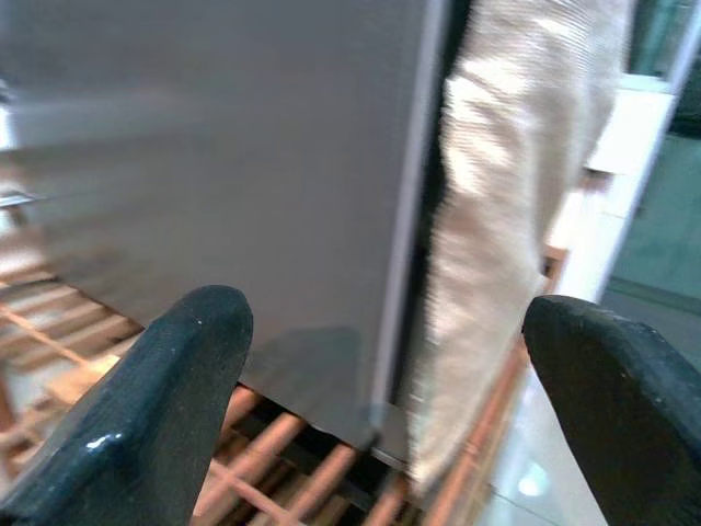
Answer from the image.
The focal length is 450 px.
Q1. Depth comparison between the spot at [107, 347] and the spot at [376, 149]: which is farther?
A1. the spot at [107, 347]

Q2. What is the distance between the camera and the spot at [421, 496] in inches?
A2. 10.9in

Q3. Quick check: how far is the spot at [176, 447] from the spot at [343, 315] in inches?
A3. 7.5in

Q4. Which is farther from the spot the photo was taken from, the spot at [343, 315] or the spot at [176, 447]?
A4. the spot at [343, 315]

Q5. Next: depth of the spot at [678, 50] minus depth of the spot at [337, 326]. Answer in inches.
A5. 27.7in

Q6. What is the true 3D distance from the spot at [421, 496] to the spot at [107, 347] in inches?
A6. 11.4in

